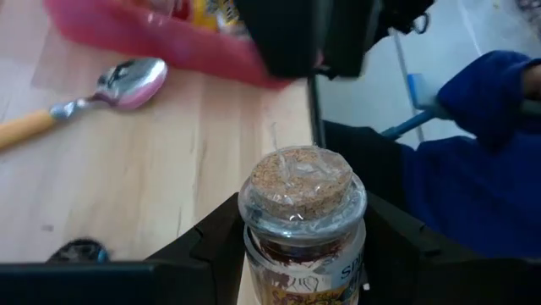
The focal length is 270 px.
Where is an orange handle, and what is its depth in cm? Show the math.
Location: (18, 130)
Edges: (21, 118), (29, 137)
Size in pixels = √((29 - 21)² + (137 - 118)²) = 21 px
Real size ≈ 1.5 cm
Depth = focal length × real size / size in pixels = 270 × 1.5 / 21 = 19.3 cm
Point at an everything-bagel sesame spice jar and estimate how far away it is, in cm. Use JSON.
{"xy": [303, 194], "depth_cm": 7.3}
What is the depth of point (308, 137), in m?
0.340
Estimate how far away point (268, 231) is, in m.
0.071
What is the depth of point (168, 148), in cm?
25.1
